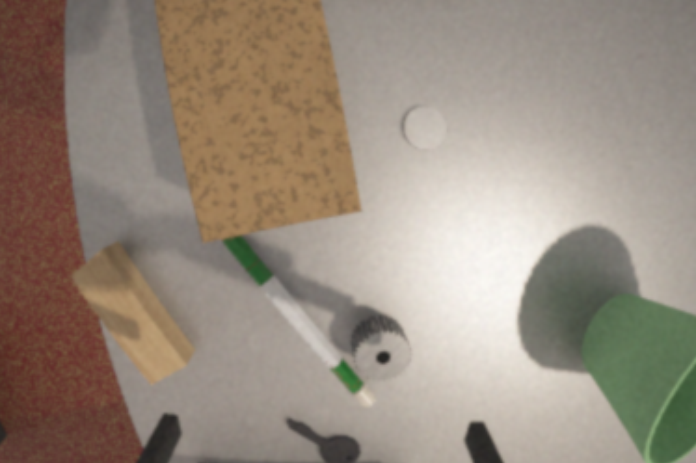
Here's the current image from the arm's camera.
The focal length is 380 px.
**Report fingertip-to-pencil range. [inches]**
2.5

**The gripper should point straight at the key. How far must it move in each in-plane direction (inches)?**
0.1 to the right; 2.7 down

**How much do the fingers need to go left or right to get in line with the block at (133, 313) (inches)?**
3.6 to the left

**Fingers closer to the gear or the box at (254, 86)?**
gear

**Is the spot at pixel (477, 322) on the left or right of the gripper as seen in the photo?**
right

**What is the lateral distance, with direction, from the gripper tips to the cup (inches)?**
6.1 to the right

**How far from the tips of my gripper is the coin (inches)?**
5.2

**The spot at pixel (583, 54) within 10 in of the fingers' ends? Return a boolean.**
true

